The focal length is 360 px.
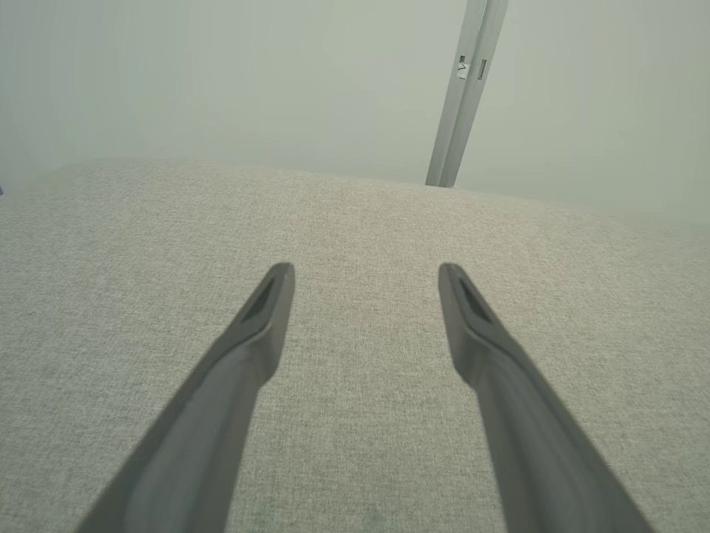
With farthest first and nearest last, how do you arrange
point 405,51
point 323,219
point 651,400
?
1. point 405,51
2. point 323,219
3. point 651,400

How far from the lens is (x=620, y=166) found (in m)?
0.742

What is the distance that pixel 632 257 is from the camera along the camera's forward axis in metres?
0.350

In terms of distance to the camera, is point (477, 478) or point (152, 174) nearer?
point (477, 478)

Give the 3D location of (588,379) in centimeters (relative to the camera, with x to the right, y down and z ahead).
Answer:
(14.4, 7.0, 22.1)

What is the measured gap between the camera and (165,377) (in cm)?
19.0

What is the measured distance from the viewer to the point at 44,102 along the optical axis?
62.9 centimetres

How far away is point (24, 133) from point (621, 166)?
1.212 metres

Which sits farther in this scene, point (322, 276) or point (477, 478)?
point (322, 276)

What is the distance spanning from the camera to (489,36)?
1.954 ft

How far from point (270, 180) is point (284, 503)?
1.010 ft

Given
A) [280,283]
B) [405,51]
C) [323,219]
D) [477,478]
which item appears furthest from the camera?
[405,51]

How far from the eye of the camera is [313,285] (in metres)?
0.257

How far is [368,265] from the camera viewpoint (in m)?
0.283

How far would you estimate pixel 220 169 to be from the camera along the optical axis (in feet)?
1.301

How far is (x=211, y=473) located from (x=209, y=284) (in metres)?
0.199

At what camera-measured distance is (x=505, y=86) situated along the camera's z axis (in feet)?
2.135

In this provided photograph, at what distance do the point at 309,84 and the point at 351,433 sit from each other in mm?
613

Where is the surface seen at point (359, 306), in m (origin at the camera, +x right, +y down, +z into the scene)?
(0.003, 0.027, 0.246)

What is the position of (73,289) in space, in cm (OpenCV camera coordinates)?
(-18.3, 1.5, 23.0)

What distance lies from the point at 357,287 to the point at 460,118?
0.556m

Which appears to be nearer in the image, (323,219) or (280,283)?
(280,283)

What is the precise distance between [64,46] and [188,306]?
0.651 meters
